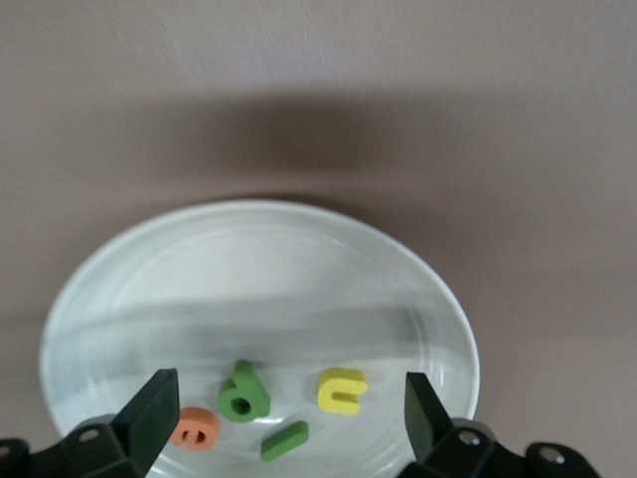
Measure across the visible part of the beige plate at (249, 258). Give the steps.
Real size: about 18.4 cm
Edges: (42, 339), (474, 339)
Size in the image = 474 - 42 = 432 px
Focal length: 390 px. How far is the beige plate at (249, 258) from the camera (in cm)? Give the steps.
Depth = focal length * real size / size in the image = 390 * 18.4 / 432 = 16.6 cm
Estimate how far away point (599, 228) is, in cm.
17.4
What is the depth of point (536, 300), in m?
0.19
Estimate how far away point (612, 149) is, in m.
0.16
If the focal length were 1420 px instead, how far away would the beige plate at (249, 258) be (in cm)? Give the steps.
Depth = focal length * real size / size in the image = 1420 * 18.4 / 432 = 60.5 cm
